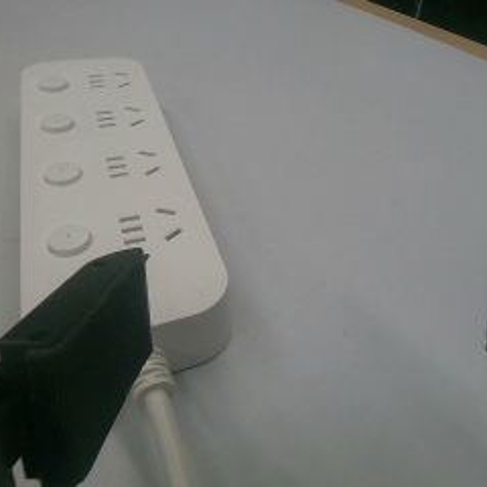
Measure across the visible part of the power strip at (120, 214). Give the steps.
True span ~ 7.0 cm
Edges: (21, 214), (201, 214)
Span in the image = 201 - 21 = 180 px
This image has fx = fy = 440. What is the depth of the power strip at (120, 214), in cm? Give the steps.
Distance = focal length * true span / span in the image = 440 * 7.0 / 180 = 17.1 cm
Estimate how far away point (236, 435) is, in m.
0.149
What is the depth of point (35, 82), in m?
0.243
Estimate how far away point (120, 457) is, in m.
0.140
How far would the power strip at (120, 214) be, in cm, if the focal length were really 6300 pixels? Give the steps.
Distance = focal length * true span / span in the image = 6300 * 7.0 / 180 = 245.0 cm
